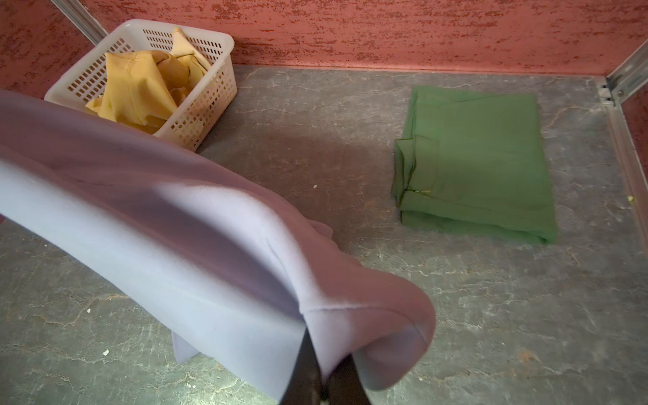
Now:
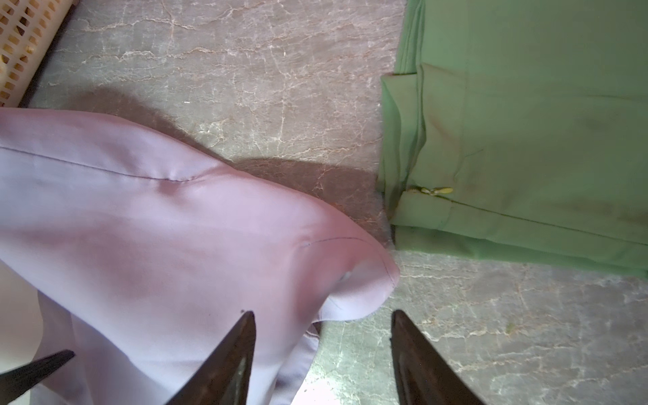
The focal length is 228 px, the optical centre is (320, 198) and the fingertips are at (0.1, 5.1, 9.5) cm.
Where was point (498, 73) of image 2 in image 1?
[454, 140]
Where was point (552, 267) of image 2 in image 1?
[492, 239]
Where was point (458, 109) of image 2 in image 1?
[434, 155]
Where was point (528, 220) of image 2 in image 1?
[468, 206]
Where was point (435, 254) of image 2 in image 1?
[424, 229]
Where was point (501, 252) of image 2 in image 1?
[461, 228]
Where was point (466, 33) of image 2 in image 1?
[437, 122]
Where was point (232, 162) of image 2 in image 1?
[312, 178]
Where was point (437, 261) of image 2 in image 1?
[426, 233]
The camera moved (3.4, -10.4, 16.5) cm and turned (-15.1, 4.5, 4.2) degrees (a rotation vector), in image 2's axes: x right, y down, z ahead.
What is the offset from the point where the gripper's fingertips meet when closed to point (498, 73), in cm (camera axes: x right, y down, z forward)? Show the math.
Match in image 1: (454, 140)
Lens distortion: small
With the camera's turn undone = (454, 140) rotated by (15.1, -4.5, -4.2) degrees = (437, 64)
Shift in x = 437 - 498 = -61 px
Pixels from centre = 437 - 320 = 117 px
Depth = (focal length × move right - pixels from centre × move ahead) / shift = (228 × 3.4 - 117 × 16.5) / (-61) = (775.2 - 1930.5) / (-61) = -1155.3 / (-61) = 18.9 cm
Right of the camera ≈ 14.9 cm
Down from the camera ≈ -9.6 cm
From the fingertips = (right, down, depth) - fingertips = (14.9, -9.6, 18.9) - (0.1, 5.1, 9.5) = (14.8, -14.7, 9.4) cm
Would closing now pinch that exact spot? no
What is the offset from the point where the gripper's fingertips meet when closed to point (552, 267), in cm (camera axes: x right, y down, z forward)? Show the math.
Match in image 1: (492, 239)
Lens distortion: small
With the camera's turn undone = (492, 239) rotated by (15.1, -4.5, -4.2) degrees = (465, 167)
Shift in y = 167 - 267 = -100 px
Pixels from centre = 167 - 198 = -31 px
Depth = (focal length × move down - pixels from centre × move ahead) / shift = (228 × (-10.4) - (-31) × 16.5) / (-100) = (-2371.2 - (-511.5)) / (-100) = -1859.7 / (-100) = 18.6 cm
Right of the camera ≈ 19.1 cm
Down from the camera ≈ 5.3 cm
From the fingertips = (right, down, depth) - fingertips = (19.1, 5.3, 18.6) - (0.1, 5.1, 9.5) = (19.0, 0.2, 9.1) cm
Would closing now pinch that exact spot? no
